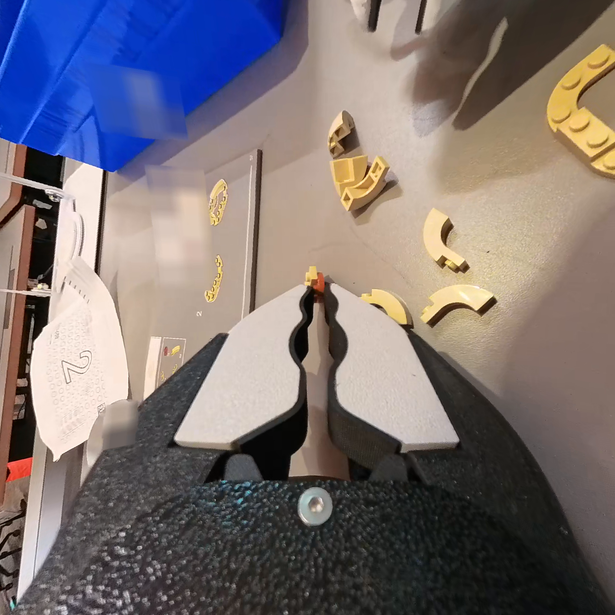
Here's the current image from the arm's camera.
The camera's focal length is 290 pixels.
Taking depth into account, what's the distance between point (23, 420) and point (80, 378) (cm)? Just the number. 147.3
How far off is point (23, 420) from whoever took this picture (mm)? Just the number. 1311
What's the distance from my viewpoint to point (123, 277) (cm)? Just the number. 30.9
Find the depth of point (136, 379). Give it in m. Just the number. 0.268
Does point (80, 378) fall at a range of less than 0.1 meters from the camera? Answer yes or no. No.
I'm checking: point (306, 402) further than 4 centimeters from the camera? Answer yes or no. Yes.
